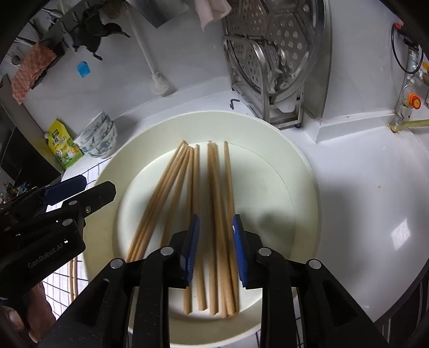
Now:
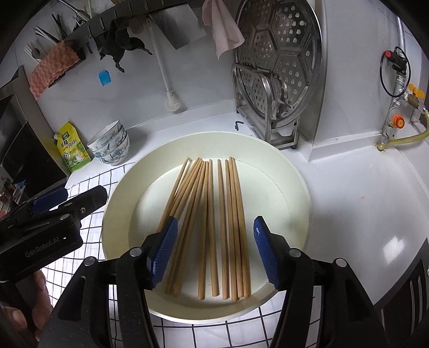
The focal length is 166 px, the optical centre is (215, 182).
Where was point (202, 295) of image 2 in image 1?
[188, 308]
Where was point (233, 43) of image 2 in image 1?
[219, 13]
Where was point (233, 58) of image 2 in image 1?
[222, 31]
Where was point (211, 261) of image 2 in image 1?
[198, 269]
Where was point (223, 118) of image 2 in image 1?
[217, 97]
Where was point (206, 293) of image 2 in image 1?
[193, 306]
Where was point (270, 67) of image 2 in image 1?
[263, 32]
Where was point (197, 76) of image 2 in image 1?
[184, 54]
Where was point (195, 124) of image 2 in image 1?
[186, 106]
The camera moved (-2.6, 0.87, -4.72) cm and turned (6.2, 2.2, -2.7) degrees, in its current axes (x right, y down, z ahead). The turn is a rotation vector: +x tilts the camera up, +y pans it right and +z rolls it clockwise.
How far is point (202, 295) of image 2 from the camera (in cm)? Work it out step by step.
Match in image 1: (188, 308)
Lens distortion: too large to triangulate
Depth by eye ≈ 17.3 cm
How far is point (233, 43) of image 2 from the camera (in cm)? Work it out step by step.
Match in image 1: (219, 13)
Lens distortion: too large to triangulate
Depth by eye ≈ 26.5 cm
